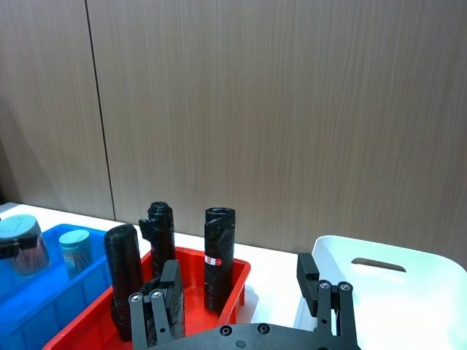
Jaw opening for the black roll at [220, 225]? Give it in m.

0.041 m.

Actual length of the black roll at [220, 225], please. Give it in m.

0.163 m.

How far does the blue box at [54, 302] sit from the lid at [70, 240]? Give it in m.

0.136 m.

